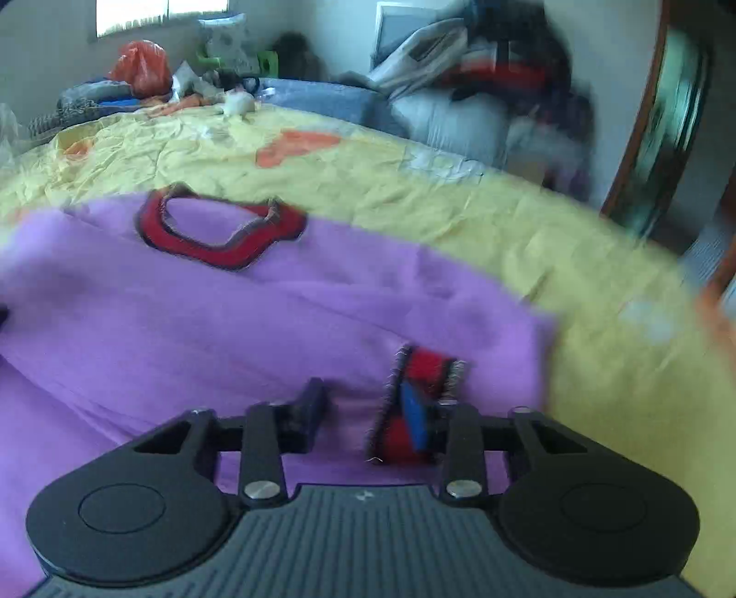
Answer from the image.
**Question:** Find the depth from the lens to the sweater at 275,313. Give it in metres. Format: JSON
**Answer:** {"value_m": 0.187}

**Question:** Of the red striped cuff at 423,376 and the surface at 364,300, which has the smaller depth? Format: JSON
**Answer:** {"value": "red striped cuff at 423,376"}

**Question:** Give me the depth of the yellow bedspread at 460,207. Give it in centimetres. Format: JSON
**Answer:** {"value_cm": 32.0}

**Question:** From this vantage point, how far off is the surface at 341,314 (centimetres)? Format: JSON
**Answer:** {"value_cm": 19.1}

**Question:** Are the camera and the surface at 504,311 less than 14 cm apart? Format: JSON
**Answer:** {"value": false}

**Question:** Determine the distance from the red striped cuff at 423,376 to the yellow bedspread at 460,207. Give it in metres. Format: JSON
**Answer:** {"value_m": 0.221}

